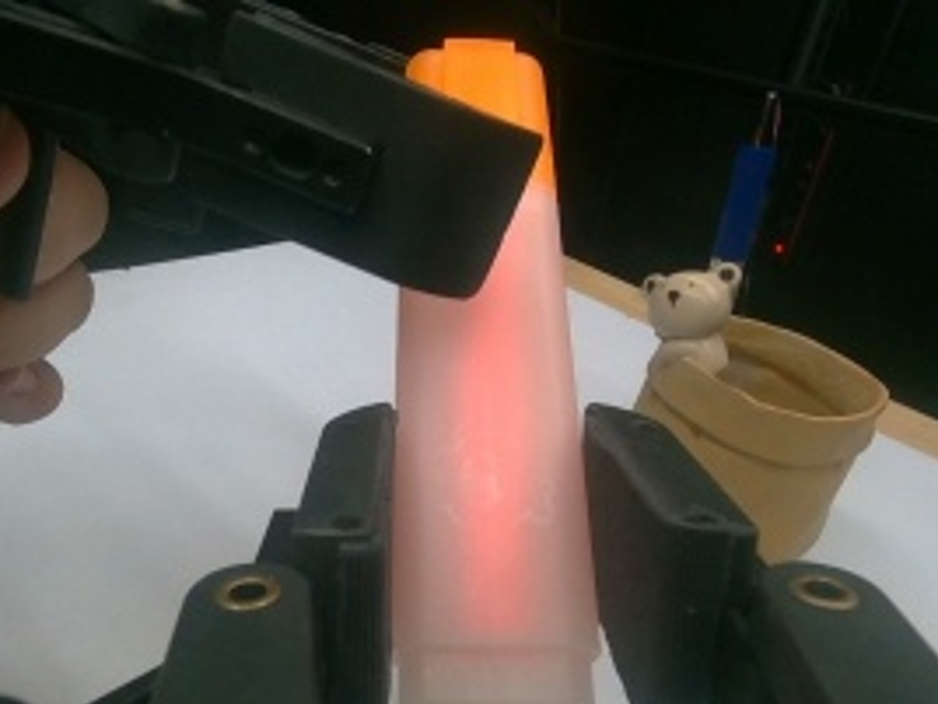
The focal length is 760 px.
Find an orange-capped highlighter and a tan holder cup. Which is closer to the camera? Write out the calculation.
Orange-capped highlighter: pixel (491, 551), depth ~ 8.4 cm
Tan holder cup: pixel (775, 422), depth ~ 24.0 cm
Compare the depths: 8.4 < 24.0
Closer to the camera: orange-capped highlighter
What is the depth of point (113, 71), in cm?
8.8
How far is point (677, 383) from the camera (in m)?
0.26
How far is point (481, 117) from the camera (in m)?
0.09
